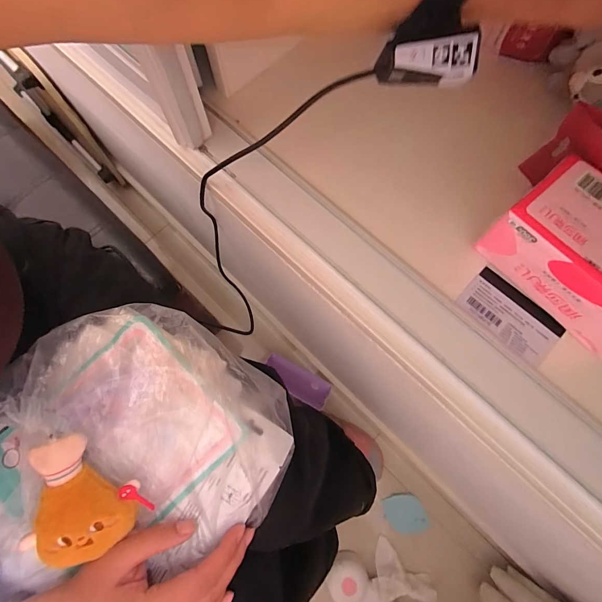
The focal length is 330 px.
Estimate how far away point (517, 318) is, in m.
0.300
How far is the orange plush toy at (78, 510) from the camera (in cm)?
26.6
